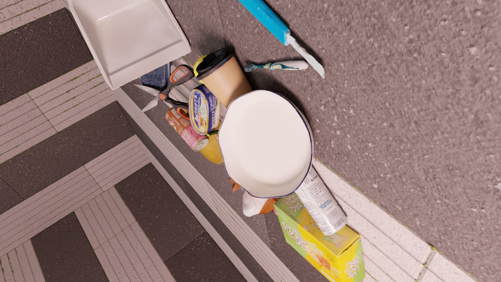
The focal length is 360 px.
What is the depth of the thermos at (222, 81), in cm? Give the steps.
Edge pixels: (202, 56), (228, 106)
True span across the view ≈ 11.6 cm
Span in the image = sqrt((228 - 202)^2 + (106 - 56)^2) = 56 px
Distance = focal length * true span / span in the image = 360 * 11.6 / 56 = 74.6 cm
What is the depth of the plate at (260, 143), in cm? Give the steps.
Edge pixels: (266, 90), (266, 198)
True span across the view ≈ 20.3 cm
Span in the image = 198 - 90 = 108 px
Distance = focal length * true span / span in the image = 360 * 20.3 / 108 = 67.7 cm
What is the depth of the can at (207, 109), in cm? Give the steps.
Edge pixels: (202, 84), (202, 135)
True span across the view ≈ 13.6 cm
Span in the image = 135 - 84 = 51 px
Distance = focal length * true span / span in the image = 360 * 13.6 / 51 = 96.0 cm
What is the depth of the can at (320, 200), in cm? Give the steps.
Edge pixels: (304, 180), (338, 230)
True span across the view ≈ 12.4 cm
Span in the image = sqrt((338 - 304)^2 + (230 - 180)^2) = 60 px
Distance = focal length * true span / span in the image = 360 * 12.4 / 60 = 74.4 cm
